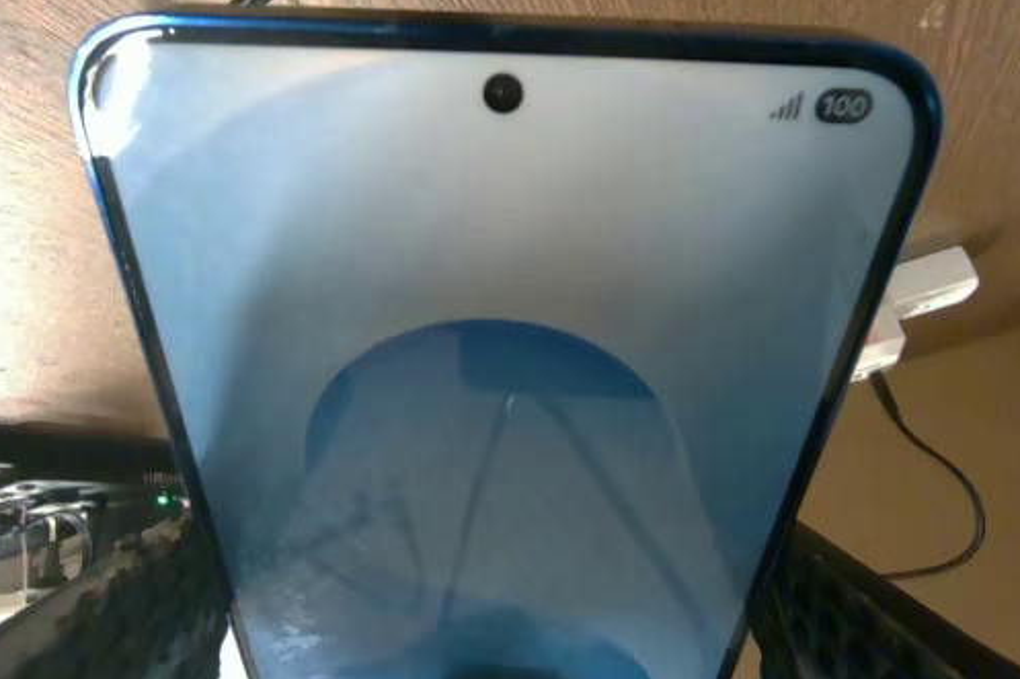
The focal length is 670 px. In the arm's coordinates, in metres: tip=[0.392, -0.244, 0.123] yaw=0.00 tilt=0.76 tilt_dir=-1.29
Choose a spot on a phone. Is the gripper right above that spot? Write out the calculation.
Phone: at (510, 241)
Going straight down, the gripper lands at: (497, 548)
Gap right in the image ≈ 0.007 m
Gap up in the image ≈ 0.043 m
Image right, in the arm's axes = (cos(yaw), sin(yaw)) = (cos(0.00), sin(0.00)) = (1.000, 0.000)
Image up, in the arm's axes = (-sin(yaw), cos(yaw)) = (0.000, 1.000)
Move = gap right × image right + gap up × image up = 0.007 × (1.000, 0.000) + 0.043 × (0.000, 1.000) = (0.007, 0.043) m
Goal = tip + move = (0.392, -0.244) + (0.007, 0.043) = (0.399, -0.201) m
Distance to move = √(0.007² + 0.043²) = 0.044 m
Lined up (within 0.02 m)? 0.044 ≥ 0.02, so no
